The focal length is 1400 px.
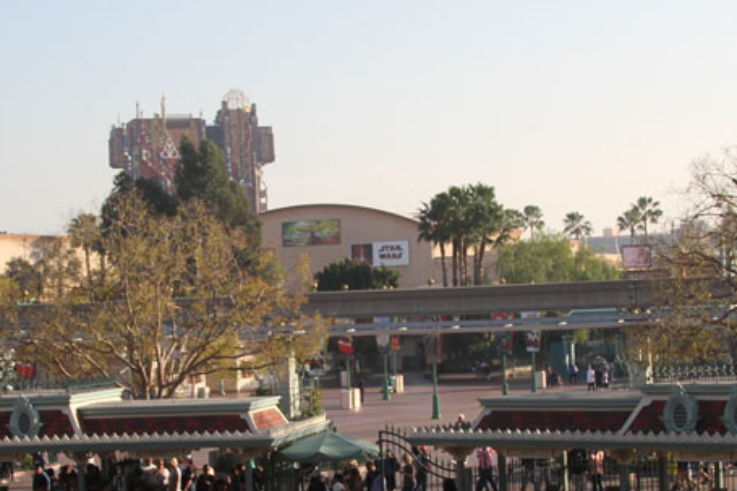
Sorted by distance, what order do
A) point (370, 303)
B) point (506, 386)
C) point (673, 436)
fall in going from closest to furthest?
1. point (673, 436)
2. point (506, 386)
3. point (370, 303)

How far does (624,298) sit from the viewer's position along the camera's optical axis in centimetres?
6946

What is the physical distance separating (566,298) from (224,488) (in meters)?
47.4

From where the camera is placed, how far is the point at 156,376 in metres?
38.5

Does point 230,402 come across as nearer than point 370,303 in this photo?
Yes

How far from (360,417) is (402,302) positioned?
23953 millimetres

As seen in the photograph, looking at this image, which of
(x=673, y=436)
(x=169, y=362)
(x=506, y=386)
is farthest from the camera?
(x=506, y=386)

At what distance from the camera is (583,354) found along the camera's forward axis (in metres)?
70.0

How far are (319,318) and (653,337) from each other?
13832mm

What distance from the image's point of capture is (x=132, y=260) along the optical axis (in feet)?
129

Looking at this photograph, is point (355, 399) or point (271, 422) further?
point (355, 399)

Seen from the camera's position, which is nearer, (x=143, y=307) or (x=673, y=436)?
(x=673, y=436)

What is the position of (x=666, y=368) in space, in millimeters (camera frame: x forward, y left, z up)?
(21532, -4598, -1902)

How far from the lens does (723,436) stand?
2026 centimetres

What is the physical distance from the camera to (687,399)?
20633mm

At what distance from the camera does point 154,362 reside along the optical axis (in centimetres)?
3879

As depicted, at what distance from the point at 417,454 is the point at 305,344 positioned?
15.3 meters

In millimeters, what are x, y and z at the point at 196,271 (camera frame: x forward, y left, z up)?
(39716, 4866, -744)

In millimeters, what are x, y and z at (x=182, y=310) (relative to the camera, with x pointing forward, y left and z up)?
(40650, 5412, -1890)

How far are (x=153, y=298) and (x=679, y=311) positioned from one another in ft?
47.5

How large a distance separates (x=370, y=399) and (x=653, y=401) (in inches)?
1458

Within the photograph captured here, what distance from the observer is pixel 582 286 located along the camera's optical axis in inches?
2734

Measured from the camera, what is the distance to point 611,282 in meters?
68.9
